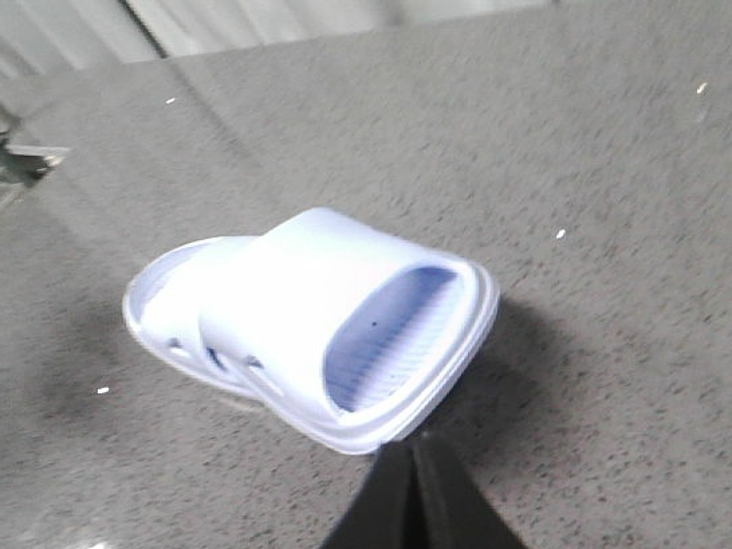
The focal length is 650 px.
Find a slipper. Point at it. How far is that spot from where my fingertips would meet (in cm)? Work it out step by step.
Where the fingertips would meet: pixel (419, 486), depth ≈ 11.7 cm
Slipper: pixel (327, 318), depth ≈ 24.9 cm
Ahead = object depth - fingertip depth = 24.9 - 11.7 = 13.2 cm
Right of the fingertips ≈ -3.4 cm
Down from the fingertips ≈ -2.8 cm
Straight-line distance = sqrt(ahead^2 + right^2 + down^2) = sqrt(13.2^2 + (-3.4)^2 + (-2.8)^2) = 13.9 cm
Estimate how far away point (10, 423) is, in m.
0.475
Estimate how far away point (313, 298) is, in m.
0.258
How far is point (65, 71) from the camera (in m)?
1.118
